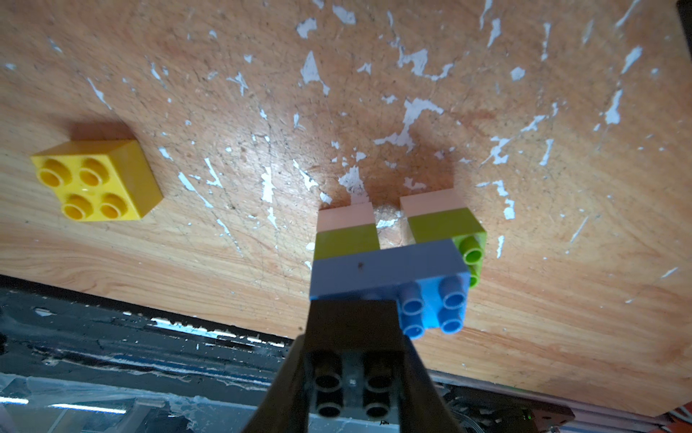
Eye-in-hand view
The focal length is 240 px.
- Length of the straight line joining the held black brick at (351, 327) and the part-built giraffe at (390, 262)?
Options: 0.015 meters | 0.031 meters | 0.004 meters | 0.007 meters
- 0.031 meters
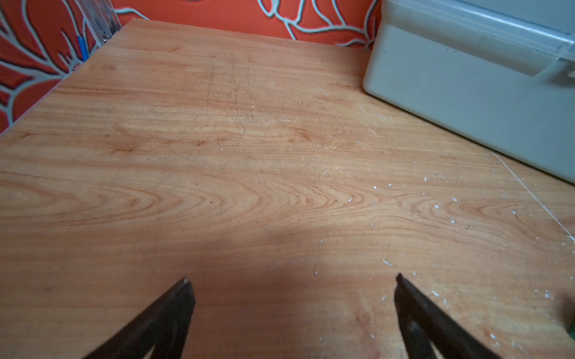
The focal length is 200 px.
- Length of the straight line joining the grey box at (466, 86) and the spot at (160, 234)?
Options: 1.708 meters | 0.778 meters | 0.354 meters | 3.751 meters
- 0.354 meters
